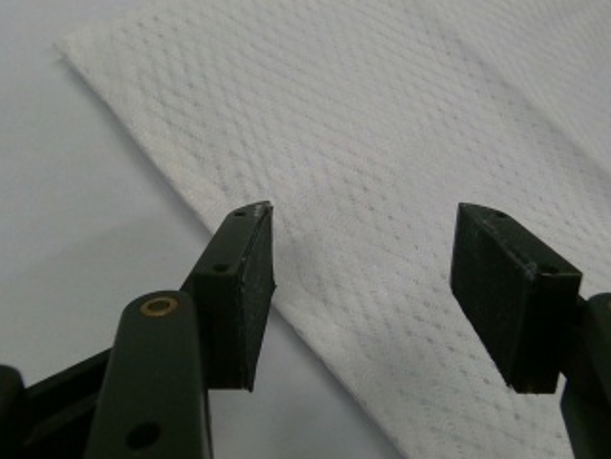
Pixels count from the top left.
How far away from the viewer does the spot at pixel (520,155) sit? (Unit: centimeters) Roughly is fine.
17
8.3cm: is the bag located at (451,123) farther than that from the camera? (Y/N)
Y.
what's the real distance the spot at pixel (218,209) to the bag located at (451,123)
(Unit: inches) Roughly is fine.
4
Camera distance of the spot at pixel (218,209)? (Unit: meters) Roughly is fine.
0.14
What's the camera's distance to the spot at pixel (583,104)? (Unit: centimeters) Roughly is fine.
19
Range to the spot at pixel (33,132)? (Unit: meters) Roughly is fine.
0.14
